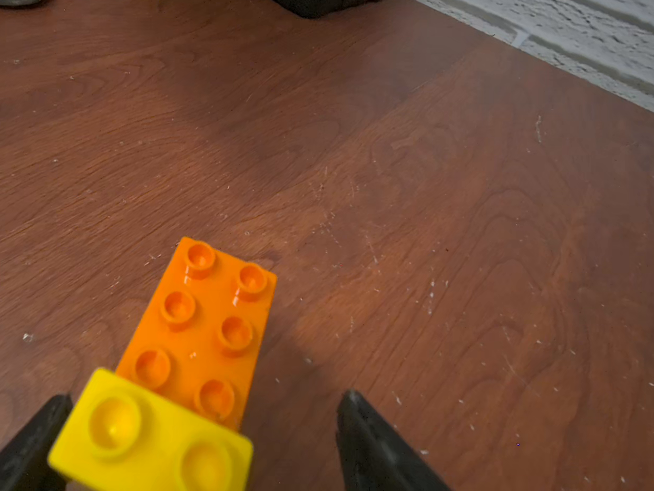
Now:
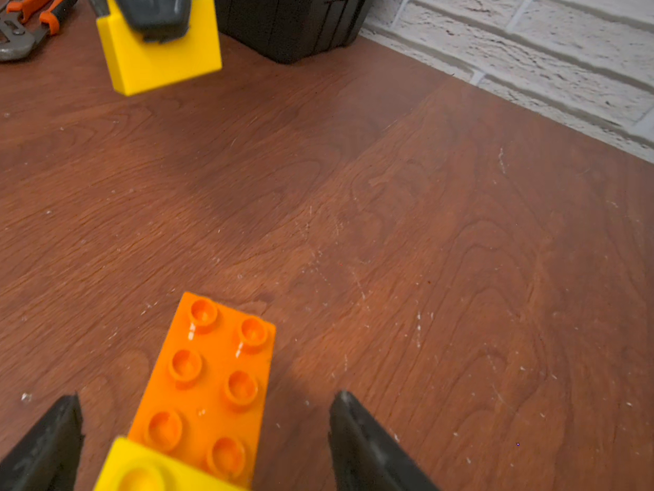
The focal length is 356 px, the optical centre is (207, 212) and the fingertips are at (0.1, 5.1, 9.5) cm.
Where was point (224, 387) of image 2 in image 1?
[218, 331]
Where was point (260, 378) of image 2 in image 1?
[256, 326]
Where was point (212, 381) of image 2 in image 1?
[205, 324]
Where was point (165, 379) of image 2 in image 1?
[157, 319]
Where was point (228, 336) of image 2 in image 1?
[226, 282]
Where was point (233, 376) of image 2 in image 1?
[228, 322]
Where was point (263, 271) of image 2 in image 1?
[271, 230]
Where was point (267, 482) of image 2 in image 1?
[261, 434]
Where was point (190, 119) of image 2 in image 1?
[205, 73]
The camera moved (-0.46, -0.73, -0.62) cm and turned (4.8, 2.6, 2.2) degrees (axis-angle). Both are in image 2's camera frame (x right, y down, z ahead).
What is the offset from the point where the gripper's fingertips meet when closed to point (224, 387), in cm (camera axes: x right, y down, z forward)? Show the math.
Same point in image 1: (218, 331)
Lens distortion: small, but non-square pixels can throw off triangulation
Depth by eye ≈ 8.4 cm
Right of the camera ≈ 0.4 cm
Down from the camera ≈ 3.9 cm
From the fingertips = (right, down, depth) − fingertips = (0.4, 3.9, 8.4) − (0.1, 5.1, 9.5) = (0.3, -1.2, -1.1) cm
Between the fingers? maybe
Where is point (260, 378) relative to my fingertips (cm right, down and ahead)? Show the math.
Same point in image 1: (256, 326)
Lens distortion: small, but non-square pixels can throw off triangulation
Depth by eye ≈ 9.0 cm
Right of the camera ≈ 1.4 cm
Down from the camera ≈ 3.9 cm
From the fingertips = (right, down, depth) − fingertips = (1.4, 3.9, 9.0) − (0.1, 5.1, 9.5) = (1.3, -1.2, -0.5) cm
Between the fingers? maybe
